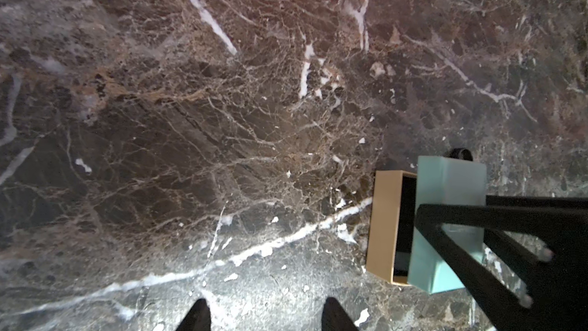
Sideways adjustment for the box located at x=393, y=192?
Right: 98 mm.
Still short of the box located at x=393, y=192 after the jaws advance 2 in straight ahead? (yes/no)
Yes.
